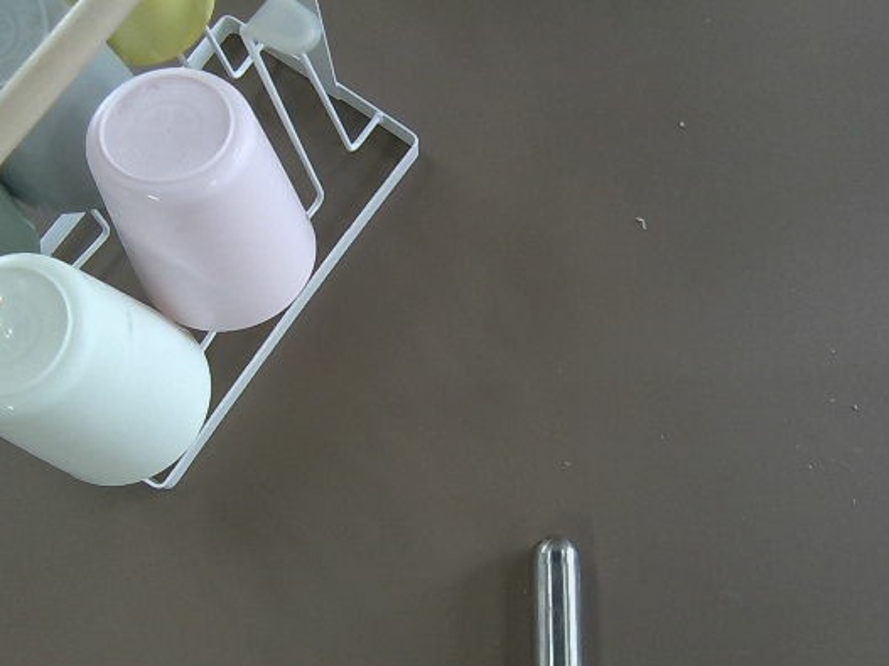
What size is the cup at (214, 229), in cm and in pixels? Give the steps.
Real size ≈ 10.0 cm
Edges: (138, 76), (260, 320)
Size in the image = √((260 - 138)² + (320 - 76)²) = 273 px
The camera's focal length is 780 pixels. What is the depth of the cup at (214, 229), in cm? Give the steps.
Depth = focal length · real size / size in the image = 780 · 10.0 / 273 = 28.6 cm
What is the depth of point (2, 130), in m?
0.26
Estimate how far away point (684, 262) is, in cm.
42.9
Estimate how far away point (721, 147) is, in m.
0.44
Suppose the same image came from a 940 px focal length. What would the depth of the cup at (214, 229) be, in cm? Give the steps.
Depth = focal length · real size / size in the image = 940 · 10.0 / 273 = 34.4 cm
